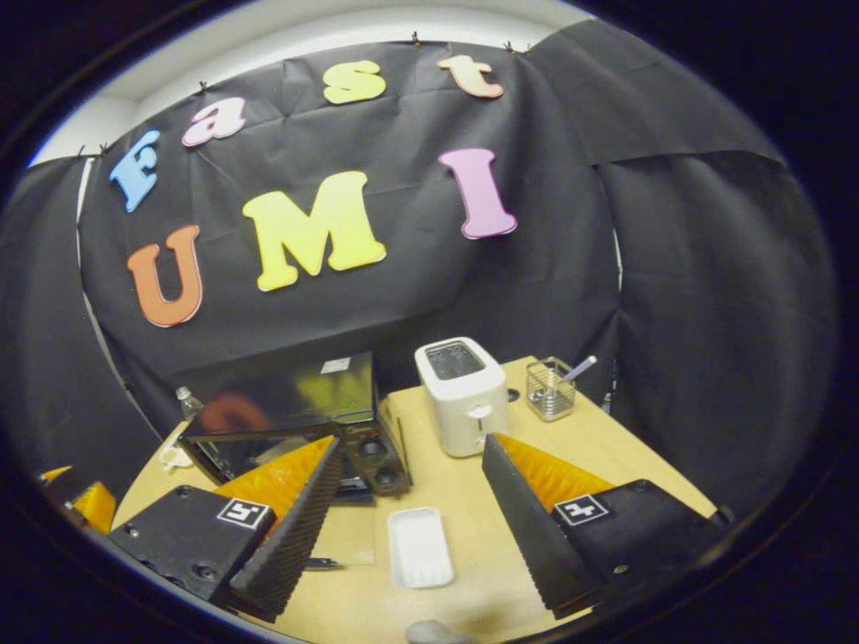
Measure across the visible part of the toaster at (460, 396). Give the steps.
Physical span ≈ 12.0 cm
Opposite edges: (431, 406), (506, 383)
Span in the image = sqrt((506 - 431)^2 + (406 - 383)^2) = 78 px
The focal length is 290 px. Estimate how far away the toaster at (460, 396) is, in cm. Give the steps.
Distance from the camera = focal length * physical span / span in the image = 290 * 12.0 / 78 = 44.6 cm
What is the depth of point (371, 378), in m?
0.432
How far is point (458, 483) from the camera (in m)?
0.393
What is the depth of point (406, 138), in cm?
64.7
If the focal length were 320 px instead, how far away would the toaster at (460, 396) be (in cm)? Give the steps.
Distance from the camera = focal length * physical span / span in the image = 320 * 12.0 / 78 = 49.2 cm
